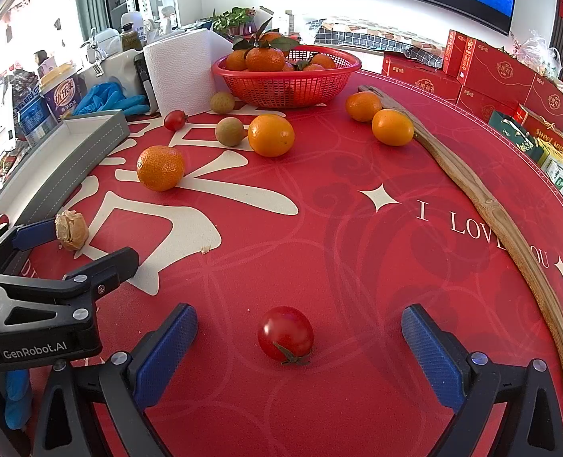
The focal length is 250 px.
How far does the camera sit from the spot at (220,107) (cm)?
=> 23.6 centimetres
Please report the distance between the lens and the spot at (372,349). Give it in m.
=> 0.100 metres
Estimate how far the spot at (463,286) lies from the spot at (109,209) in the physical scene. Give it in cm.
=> 26.1 centimetres
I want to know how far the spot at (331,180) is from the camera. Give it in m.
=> 0.171 metres
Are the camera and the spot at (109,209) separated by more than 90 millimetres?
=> yes
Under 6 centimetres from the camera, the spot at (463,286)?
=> no
